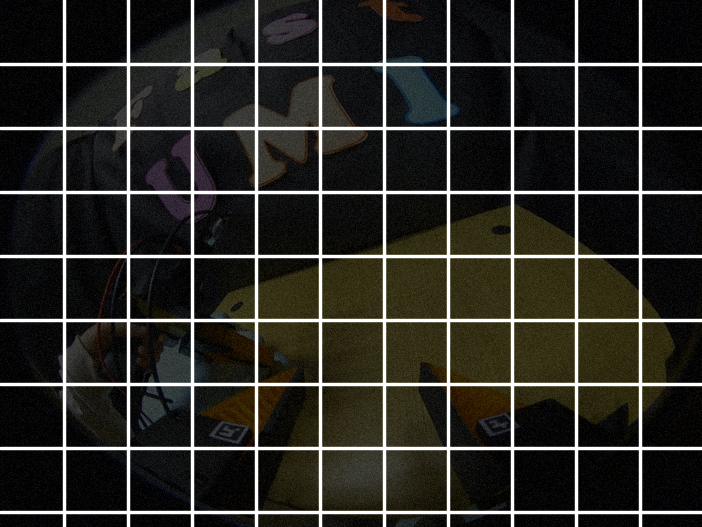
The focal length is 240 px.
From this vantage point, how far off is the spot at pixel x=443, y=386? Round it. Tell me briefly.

0.10 metres or so.

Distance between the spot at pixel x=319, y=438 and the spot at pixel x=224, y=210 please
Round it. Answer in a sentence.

I'd say 0.72 metres.

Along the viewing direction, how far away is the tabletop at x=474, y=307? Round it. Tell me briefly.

0.36 metres or so.

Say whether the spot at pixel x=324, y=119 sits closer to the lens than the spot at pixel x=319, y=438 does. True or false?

false

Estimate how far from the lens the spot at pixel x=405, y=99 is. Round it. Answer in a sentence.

The camera is 0.49 metres from the spot at pixel x=405, y=99.

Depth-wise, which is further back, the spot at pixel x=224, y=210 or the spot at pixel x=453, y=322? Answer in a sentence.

The spot at pixel x=224, y=210 is the farther one.

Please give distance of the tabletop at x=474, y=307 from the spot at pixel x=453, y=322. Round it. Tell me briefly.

Best guess: 0.05 metres.

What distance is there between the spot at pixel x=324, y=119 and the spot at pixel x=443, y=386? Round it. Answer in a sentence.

My estimate is 0.69 metres.

